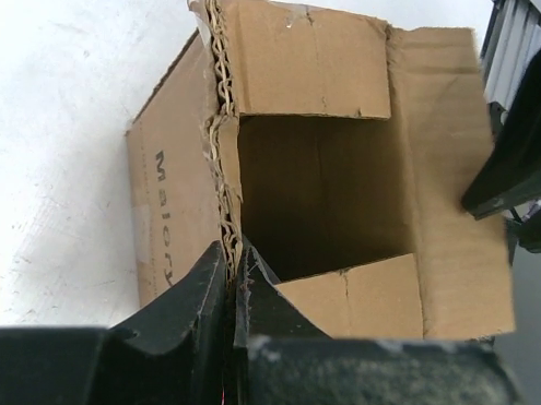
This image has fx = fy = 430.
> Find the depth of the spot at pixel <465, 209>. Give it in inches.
Around 8.4 inches.
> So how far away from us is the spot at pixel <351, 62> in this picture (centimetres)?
It's 19.9 centimetres away.
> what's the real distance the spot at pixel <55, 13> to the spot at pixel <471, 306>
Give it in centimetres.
Looks like 36.9 centimetres.
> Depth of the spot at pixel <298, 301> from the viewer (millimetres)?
182 millimetres from the camera.
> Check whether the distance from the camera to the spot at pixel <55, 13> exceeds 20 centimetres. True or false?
true
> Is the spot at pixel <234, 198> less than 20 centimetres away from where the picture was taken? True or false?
true
